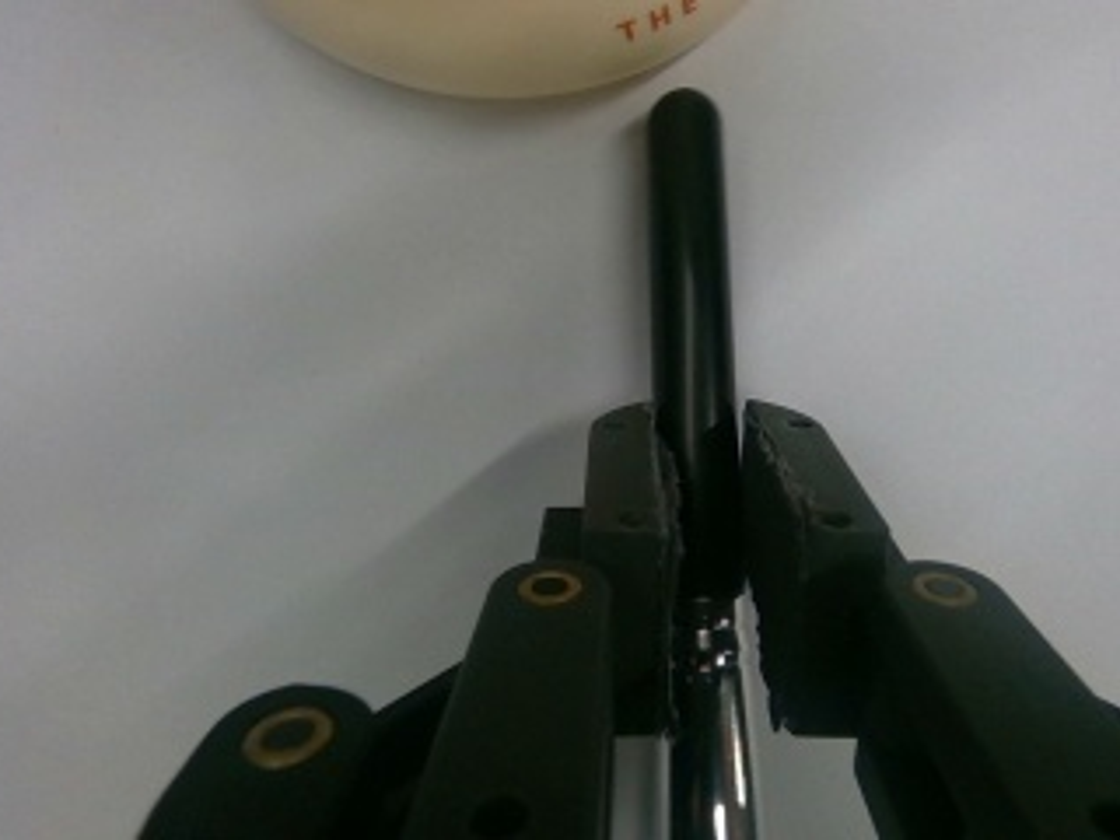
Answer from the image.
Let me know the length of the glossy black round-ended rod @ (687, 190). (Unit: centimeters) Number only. 6.2
